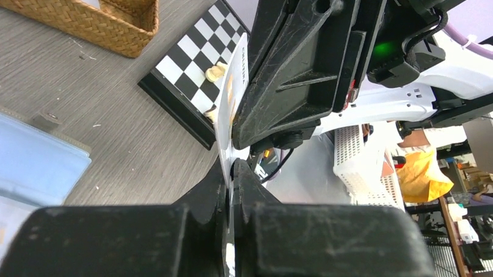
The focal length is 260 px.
Q1. fingertips to the card @ [234, 84] under 40 mm? Yes or no?
A1. no

Q2. What's the spacing between the jaw tips and the woven straw basket @ [120, 26] (mm)?
A2. 276 mm

